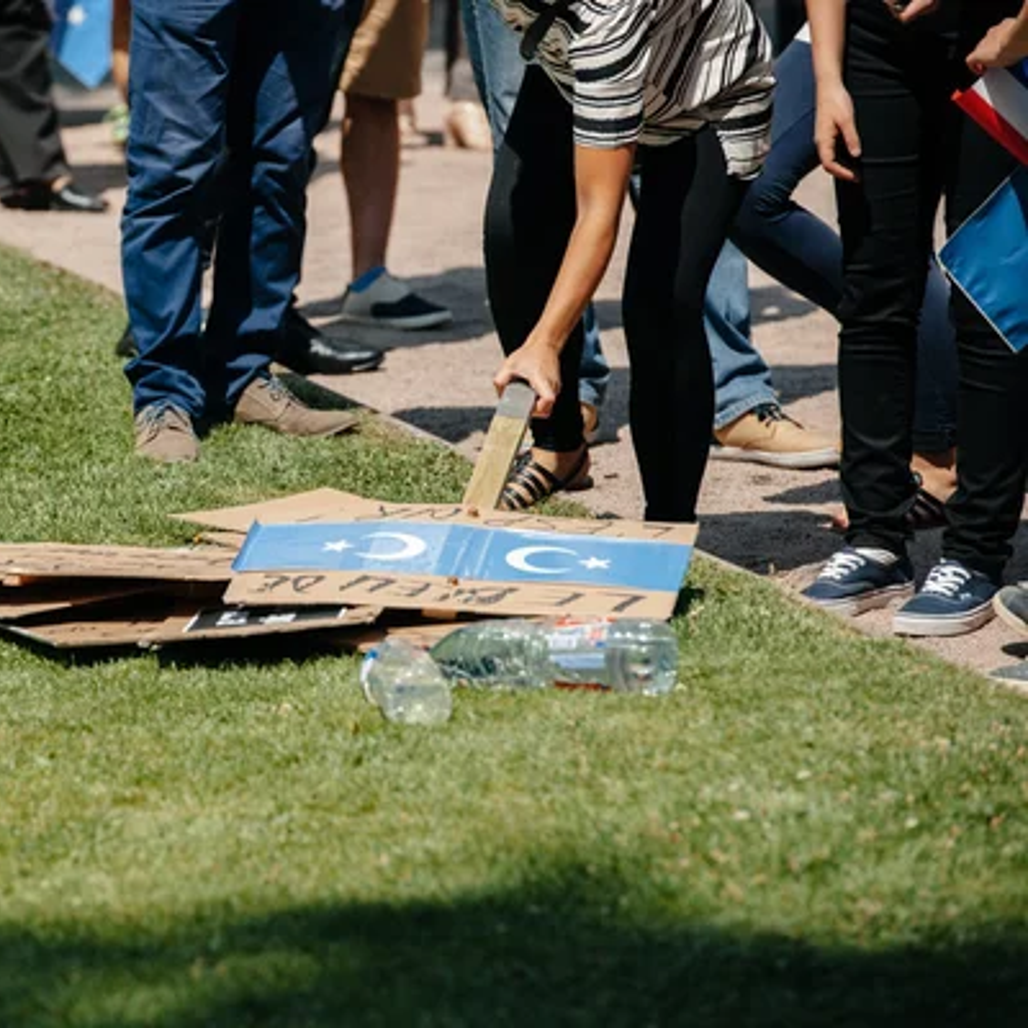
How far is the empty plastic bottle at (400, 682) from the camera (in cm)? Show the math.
Endpoints: (360, 684), (451, 684)
True size ≈ 15.7 cm
Size in the image = 451 - 360 = 91 px
Focal length ≈ 4330 px
Depth = focal length * true size / size in the image = 4330 * 15.7 / 91 = 747.0 cm
